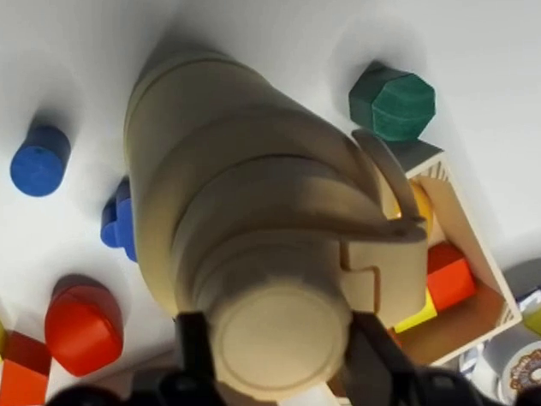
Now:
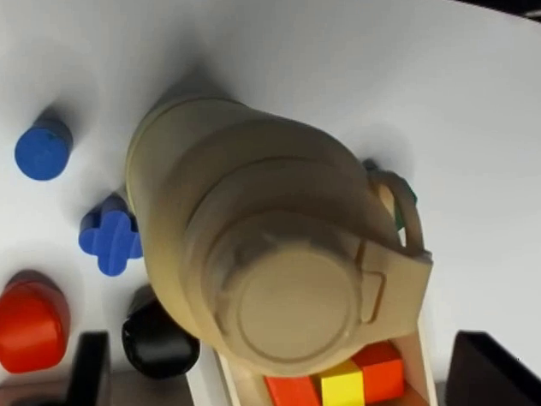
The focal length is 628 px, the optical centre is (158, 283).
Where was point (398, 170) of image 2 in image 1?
[409, 64]
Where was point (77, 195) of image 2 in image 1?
[89, 192]
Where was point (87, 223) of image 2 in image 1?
[106, 216]
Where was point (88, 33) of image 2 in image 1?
[48, 32]
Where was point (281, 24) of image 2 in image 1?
out of view
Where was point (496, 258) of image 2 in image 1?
out of view
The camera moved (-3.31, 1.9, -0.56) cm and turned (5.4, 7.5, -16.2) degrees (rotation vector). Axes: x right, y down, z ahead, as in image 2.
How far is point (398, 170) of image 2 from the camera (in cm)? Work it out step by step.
Same point in image 1: (409, 64)
Lens distortion: small
Corrected for the turn = (409, 64) rotated by (-5.4, -7.5, 16.2) degrees = (353, 198)
Disparity in x = 353 - 398 = -45 px
Pixels from centre = 353 - 158 = 195 px
Depth = (focal length * move right - pixels from centre * move ahead) / disparity = (628 * (-3.31) - 195 * (-0.56)) / (-45) = (-2078.68 - (-109.2)) / (-45) = -1969.48 / (-45) = 43.8 cm
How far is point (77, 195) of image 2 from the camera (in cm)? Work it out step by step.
Same point in image 1: (89, 192)
Lens distortion: small
Corrected for the turn = (89, 192) rotated by (-5.4, -7.5, 16.2) degrees = (27, 222)
Disparity in x = 27 - 77 = -50 px
Pixels from centre = 27 - 158 = -131 px
Depth = (focal length * move right - pixels from centre * move ahead) / disparity = (628 * (-3.31) - (-131) * (-0.56)) / (-50) = (-2078.68 - 73.36) / (-50) = -2152.04 / (-50) = 43.0 cm
